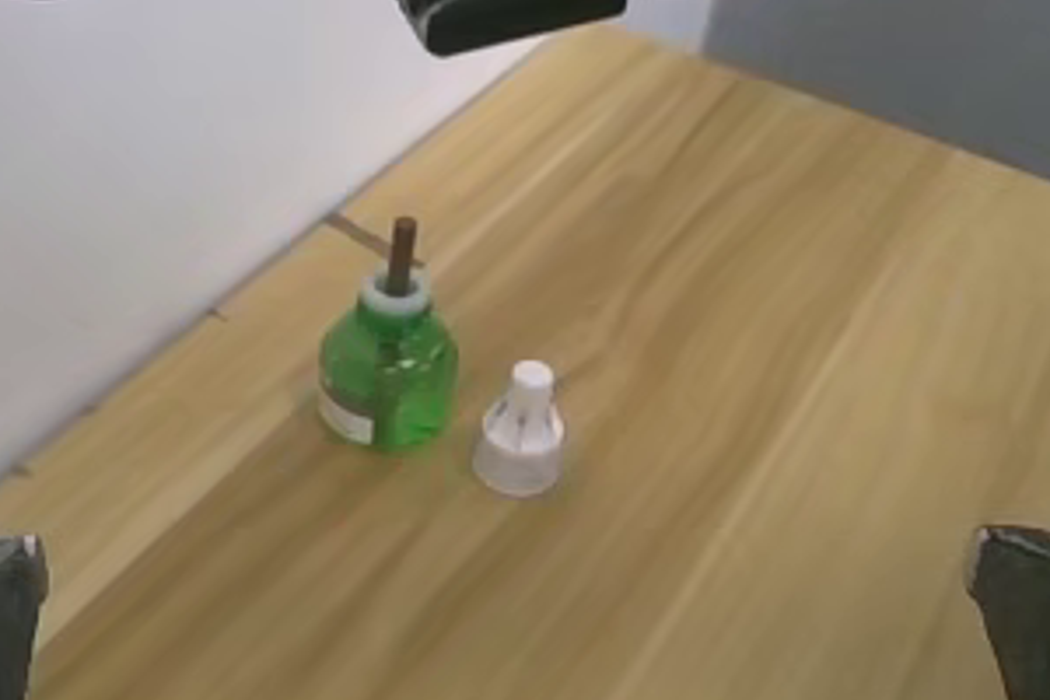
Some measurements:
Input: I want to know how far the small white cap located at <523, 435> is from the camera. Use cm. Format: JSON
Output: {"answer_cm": 42.9}
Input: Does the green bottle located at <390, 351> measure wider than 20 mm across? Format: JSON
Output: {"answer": true}
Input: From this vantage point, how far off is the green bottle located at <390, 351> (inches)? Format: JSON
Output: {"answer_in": 17.2}
